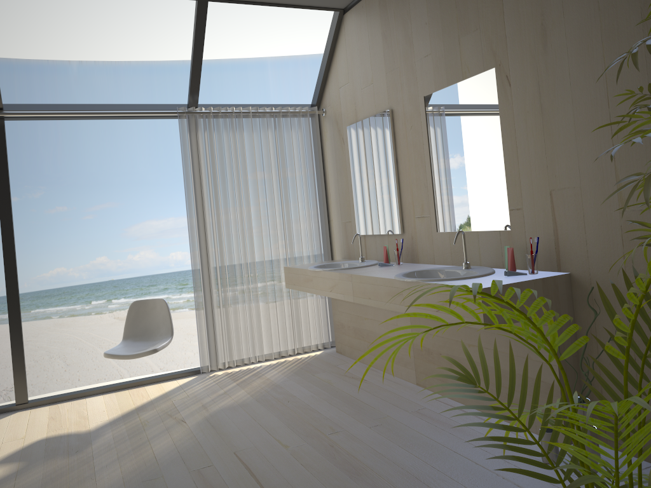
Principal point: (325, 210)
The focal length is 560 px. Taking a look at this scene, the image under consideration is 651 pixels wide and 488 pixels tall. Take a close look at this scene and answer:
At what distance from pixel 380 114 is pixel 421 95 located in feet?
1.57

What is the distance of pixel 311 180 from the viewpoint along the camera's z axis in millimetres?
4836

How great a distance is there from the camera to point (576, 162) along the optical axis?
100 inches

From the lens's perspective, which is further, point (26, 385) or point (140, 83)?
point (140, 83)

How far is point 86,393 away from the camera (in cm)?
410

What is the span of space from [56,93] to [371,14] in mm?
11719

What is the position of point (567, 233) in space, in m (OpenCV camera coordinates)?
(1.13, 0.11, 2.62)

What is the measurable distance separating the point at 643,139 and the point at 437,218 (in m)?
1.45

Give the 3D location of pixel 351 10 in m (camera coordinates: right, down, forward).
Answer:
(0.20, -1.53, 4.32)

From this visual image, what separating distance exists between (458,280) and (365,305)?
1558mm

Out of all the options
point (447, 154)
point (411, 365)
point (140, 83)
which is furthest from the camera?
point (140, 83)

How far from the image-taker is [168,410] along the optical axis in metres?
3.62

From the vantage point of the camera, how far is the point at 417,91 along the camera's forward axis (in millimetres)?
3620

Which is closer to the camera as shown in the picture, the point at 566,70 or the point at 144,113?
the point at 566,70

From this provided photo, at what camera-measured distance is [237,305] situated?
447cm

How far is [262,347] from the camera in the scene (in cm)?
454

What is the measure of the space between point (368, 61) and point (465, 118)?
3.91 ft

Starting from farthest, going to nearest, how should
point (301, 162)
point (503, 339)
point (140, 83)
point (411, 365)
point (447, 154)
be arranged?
point (140, 83), point (301, 162), point (411, 365), point (447, 154), point (503, 339)

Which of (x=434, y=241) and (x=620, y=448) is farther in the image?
(x=434, y=241)

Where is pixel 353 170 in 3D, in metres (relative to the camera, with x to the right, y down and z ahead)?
(0.22, -0.31, 4.44)

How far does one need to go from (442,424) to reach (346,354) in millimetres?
1662

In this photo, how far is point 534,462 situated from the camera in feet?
3.74

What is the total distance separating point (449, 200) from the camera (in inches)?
134
